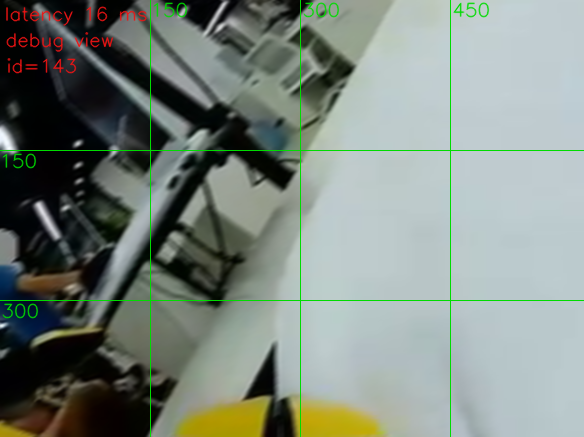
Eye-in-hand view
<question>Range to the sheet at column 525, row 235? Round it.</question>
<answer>about 16cm</answer>
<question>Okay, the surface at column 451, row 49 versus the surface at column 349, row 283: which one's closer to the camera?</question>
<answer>the surface at column 349, row 283</answer>
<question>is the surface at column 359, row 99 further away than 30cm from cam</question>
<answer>yes</answer>
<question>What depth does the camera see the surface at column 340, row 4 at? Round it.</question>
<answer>about 239cm</answer>
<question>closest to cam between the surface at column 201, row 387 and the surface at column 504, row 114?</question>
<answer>the surface at column 504, row 114</answer>
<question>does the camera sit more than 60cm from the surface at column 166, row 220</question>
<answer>no</answer>
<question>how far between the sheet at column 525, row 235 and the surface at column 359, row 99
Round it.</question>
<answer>about 39cm</answer>
